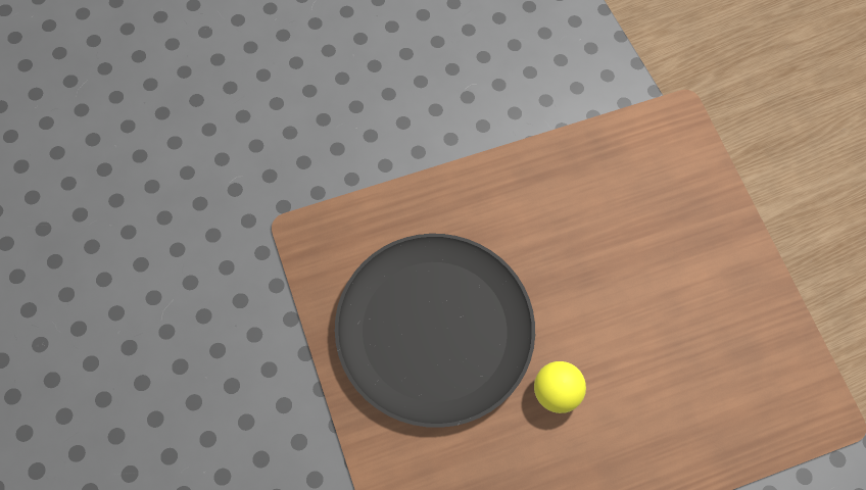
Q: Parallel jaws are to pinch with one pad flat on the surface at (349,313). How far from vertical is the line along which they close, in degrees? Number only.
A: 25
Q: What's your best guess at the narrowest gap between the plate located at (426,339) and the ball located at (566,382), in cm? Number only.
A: 0.9
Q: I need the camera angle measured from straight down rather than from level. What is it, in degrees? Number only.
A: 21
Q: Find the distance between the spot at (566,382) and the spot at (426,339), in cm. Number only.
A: 11.8
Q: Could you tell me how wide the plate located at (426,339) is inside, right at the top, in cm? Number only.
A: 15.4
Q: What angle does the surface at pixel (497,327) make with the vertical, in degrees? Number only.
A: 90
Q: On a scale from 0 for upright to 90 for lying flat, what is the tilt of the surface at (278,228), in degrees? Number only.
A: 88
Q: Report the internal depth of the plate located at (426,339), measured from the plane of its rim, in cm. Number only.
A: 1.0
